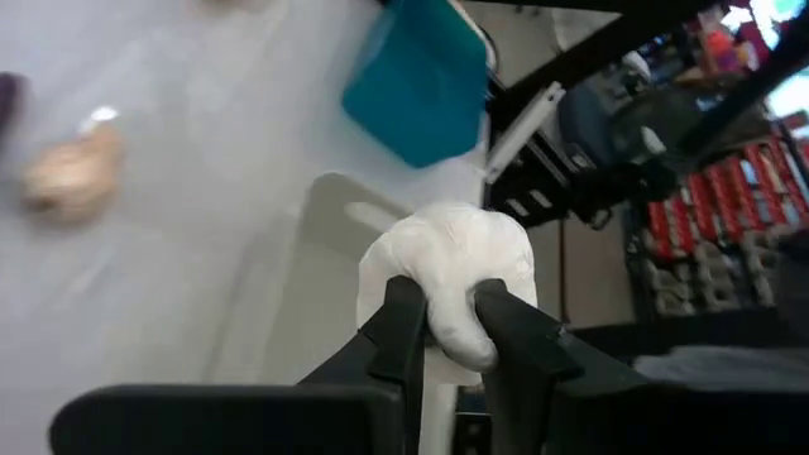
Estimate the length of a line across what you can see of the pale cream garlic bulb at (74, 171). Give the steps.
Real size ≈ 3.6 cm
Edges: (60, 146), (96, 212)
Size in the image = sqrt((96 - 60)^2 + (212 - 146)^2) = 75 px
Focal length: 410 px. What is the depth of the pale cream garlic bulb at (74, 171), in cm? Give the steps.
Distance = focal length * real size / size in the image = 410 * 3.6 / 75 = 19.7 cm
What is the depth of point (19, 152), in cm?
20.3
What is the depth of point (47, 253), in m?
0.199
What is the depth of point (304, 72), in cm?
35.4
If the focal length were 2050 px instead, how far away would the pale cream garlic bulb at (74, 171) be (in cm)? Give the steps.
Distance = focal length * real size / size in the image = 2050 * 3.6 / 75 = 98.4 cm
